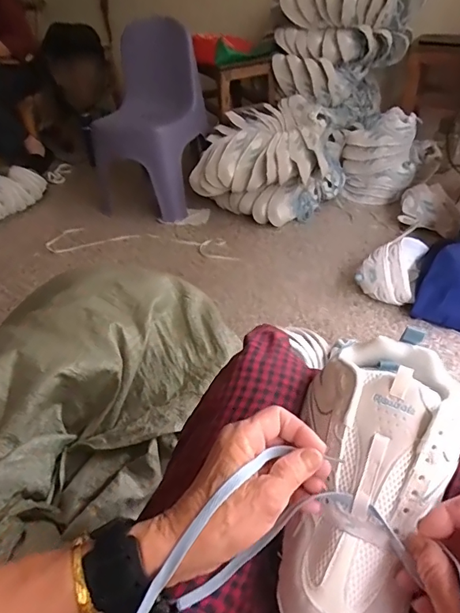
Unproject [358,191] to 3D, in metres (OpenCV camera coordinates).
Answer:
(0.454, -0.406, 1.558)

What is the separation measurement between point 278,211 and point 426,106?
2.497ft

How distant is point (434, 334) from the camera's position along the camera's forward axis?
1069 mm

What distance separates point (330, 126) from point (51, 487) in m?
1.397

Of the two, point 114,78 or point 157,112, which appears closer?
point 157,112

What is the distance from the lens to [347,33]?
151.9cm

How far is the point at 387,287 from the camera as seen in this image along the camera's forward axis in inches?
43.08

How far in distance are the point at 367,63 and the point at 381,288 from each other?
1019 millimetres

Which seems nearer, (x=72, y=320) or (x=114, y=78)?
(x=72, y=320)

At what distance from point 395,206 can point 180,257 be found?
0.755 metres

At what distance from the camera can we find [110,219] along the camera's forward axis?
166.6 cm

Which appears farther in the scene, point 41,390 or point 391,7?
point 391,7

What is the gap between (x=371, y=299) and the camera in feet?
3.876

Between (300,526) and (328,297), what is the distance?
91.7 centimetres

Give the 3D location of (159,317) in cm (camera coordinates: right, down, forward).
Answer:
(-13.7, 2.1, 85.9)

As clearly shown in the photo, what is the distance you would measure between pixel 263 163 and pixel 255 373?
108.8 centimetres

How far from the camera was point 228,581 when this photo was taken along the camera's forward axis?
0.344 metres

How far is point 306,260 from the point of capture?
135.3cm

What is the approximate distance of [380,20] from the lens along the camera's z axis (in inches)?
58.27

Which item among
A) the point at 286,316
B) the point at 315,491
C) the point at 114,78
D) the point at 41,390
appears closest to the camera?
the point at 315,491

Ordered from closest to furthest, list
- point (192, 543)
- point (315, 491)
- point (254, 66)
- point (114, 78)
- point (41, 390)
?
point (192, 543) → point (315, 491) → point (41, 390) → point (254, 66) → point (114, 78)

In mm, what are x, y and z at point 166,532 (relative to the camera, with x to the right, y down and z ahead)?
(-40, 143, 279)

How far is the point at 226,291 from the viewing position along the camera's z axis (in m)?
1.263
